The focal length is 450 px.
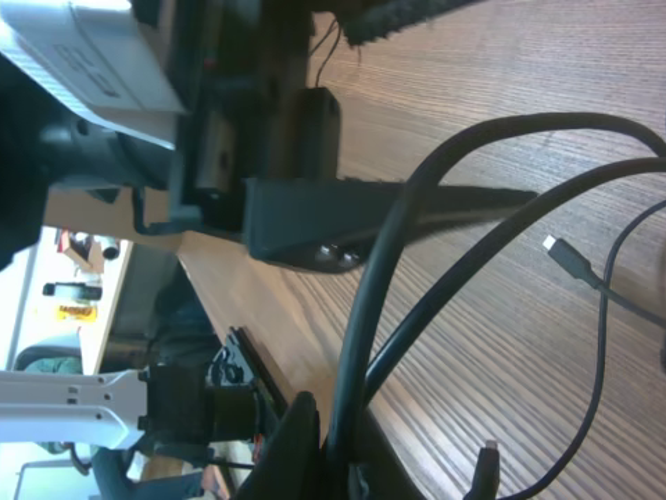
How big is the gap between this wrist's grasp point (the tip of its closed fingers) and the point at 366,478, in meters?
0.036

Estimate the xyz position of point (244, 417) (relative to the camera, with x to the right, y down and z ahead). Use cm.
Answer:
(-10.0, 19.0, 50.9)

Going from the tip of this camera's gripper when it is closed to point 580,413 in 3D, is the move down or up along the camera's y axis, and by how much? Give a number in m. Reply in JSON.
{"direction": "down", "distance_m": 0.063}

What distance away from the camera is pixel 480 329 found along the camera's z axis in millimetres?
332

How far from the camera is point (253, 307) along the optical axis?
25.25 inches

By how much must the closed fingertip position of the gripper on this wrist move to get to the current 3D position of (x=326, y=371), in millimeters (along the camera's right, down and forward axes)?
(-6, 94, 381)

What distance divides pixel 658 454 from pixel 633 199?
0.140 meters

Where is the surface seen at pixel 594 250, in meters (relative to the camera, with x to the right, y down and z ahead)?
(0.161, 0.000, 0.276)

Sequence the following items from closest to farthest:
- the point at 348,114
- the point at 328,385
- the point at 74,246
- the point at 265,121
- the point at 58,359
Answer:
the point at 265,121 → the point at 328,385 → the point at 348,114 → the point at 74,246 → the point at 58,359

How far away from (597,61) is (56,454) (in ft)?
11.171

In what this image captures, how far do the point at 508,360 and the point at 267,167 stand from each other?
0.789 ft

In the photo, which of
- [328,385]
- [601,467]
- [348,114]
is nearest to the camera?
[601,467]

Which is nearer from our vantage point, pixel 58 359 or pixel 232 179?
pixel 232 179

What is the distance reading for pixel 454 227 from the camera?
0.125 metres

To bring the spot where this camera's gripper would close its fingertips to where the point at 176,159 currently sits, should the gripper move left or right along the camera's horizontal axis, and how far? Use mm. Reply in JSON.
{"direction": "left", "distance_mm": 45}

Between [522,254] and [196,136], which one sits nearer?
[196,136]

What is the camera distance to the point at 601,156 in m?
0.282

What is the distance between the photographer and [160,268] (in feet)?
7.502

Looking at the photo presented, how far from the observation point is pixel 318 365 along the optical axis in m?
0.489

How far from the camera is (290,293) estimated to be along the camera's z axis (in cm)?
56.1

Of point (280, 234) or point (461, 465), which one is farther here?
point (461, 465)

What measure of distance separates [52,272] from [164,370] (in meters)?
2.197

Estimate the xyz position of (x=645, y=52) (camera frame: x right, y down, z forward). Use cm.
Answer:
(19.0, -12.0, 27.1)

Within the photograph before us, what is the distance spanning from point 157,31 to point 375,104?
0.417 meters

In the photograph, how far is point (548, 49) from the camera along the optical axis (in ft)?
1.067

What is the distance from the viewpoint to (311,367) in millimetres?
501

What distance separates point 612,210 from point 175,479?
2553 mm
